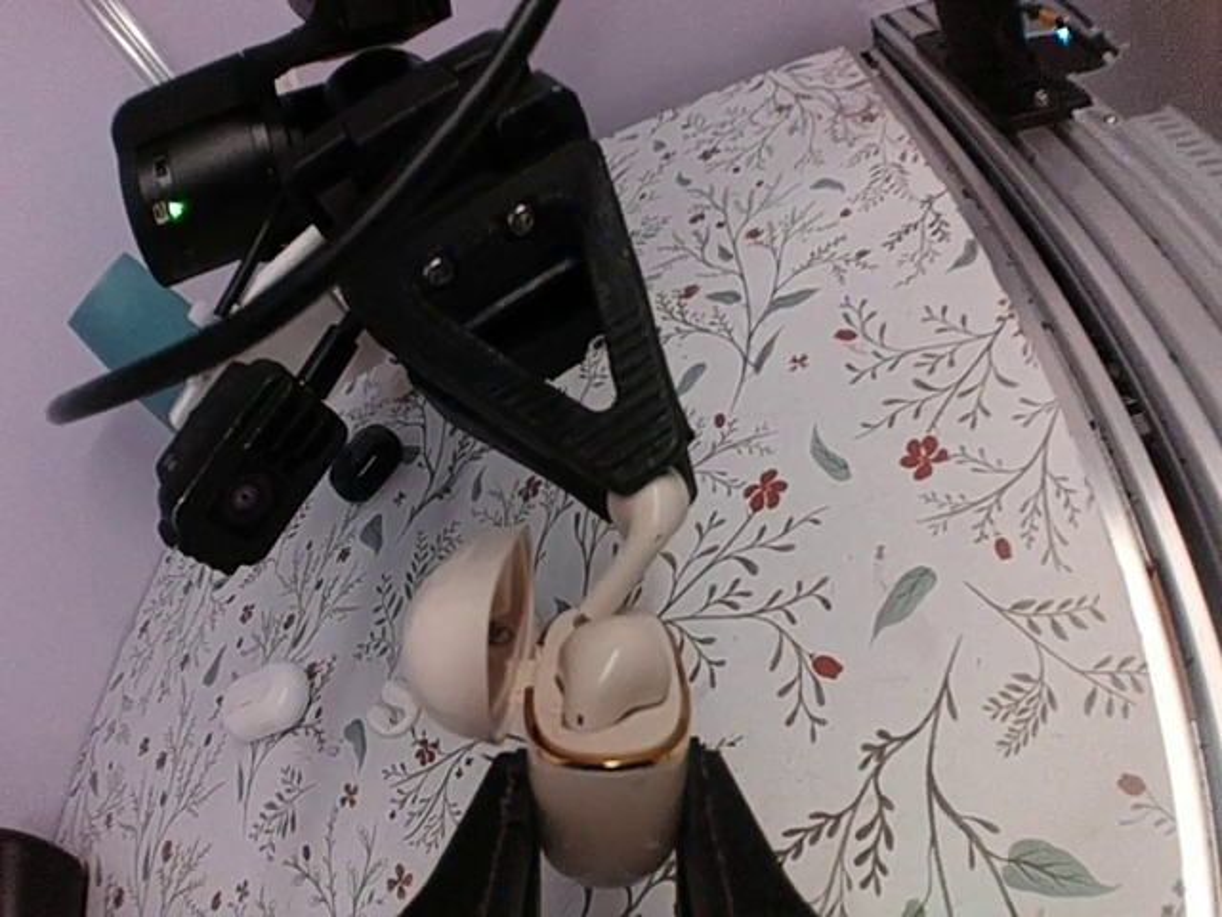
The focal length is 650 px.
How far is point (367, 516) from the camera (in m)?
0.38
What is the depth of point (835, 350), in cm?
27.6
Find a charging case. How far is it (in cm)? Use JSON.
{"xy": [472, 663], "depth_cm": 7.3}
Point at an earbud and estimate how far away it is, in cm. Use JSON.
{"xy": [617, 660], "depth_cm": 7.9}
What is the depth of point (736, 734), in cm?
19.3
